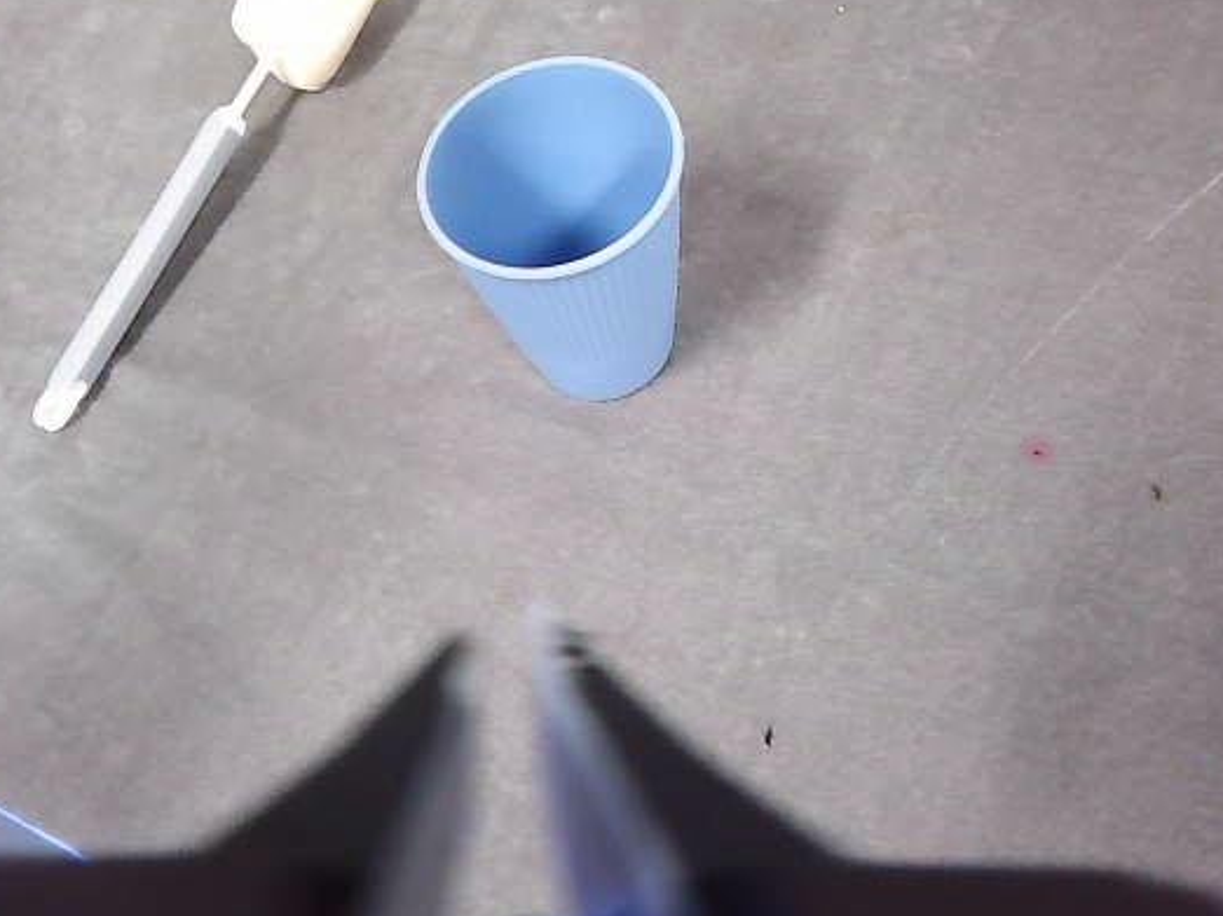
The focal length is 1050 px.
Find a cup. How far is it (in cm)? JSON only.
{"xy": [549, 179], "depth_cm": 38.1}
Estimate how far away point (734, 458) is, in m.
0.383
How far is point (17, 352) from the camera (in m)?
0.477
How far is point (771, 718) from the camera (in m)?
0.344
